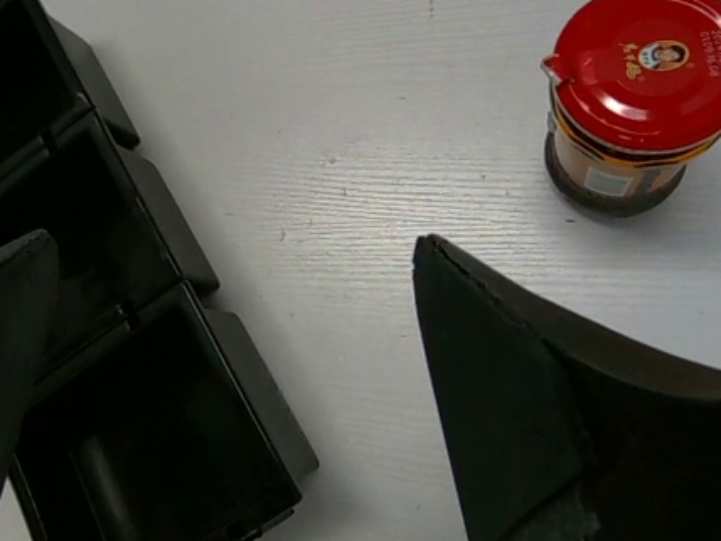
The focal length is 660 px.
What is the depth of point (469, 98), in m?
0.392
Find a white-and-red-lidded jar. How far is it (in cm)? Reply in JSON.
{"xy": [651, 69], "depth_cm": 23.4}
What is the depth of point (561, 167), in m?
0.332
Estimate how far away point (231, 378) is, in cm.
32.3
